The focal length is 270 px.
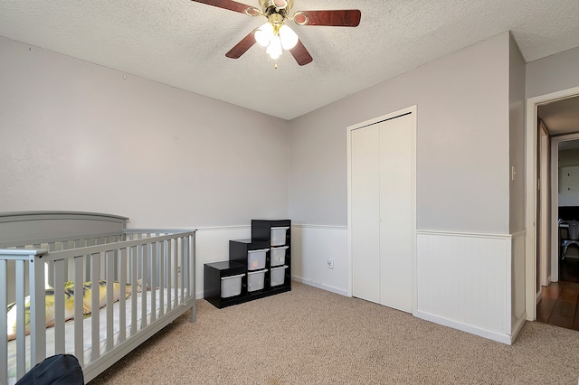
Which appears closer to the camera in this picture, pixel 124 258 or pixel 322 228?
pixel 124 258

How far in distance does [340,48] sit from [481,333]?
8.27ft

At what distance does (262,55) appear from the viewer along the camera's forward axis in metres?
2.37

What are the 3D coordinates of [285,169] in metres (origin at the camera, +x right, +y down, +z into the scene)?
(-0.06, -0.34, 4.08)

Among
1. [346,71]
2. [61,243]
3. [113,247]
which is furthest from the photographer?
[346,71]

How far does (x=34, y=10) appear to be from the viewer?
1832 millimetres

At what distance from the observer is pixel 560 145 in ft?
17.0

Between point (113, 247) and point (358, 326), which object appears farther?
point (358, 326)

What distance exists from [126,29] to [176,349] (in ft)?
7.73

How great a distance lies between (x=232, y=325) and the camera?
7.68ft

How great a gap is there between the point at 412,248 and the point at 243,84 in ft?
7.79

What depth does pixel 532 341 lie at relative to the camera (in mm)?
2051

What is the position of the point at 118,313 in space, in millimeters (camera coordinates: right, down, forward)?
(-1107, 784, 1784)

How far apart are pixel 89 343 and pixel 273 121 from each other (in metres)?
3.22

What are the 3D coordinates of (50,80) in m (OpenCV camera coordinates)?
(-2.00, -0.93, 2.30)

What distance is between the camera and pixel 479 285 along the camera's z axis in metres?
2.17

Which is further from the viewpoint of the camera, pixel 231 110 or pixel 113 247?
pixel 231 110

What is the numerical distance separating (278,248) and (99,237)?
71.2 inches

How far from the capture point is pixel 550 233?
3635 millimetres

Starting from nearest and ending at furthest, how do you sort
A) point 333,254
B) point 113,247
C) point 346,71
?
point 113,247, point 346,71, point 333,254

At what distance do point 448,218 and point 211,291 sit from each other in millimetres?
2432

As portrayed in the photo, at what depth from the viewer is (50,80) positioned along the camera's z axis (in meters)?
2.30

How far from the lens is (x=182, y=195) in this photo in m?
3.06
